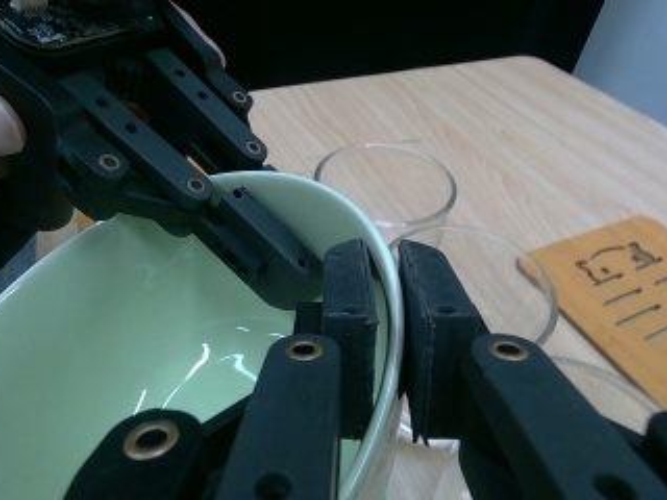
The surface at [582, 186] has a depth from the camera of 38.9 centimeters.
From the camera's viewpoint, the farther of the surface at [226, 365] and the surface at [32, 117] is the surface at [226, 365].
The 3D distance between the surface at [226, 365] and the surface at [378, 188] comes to 14.2 centimeters.
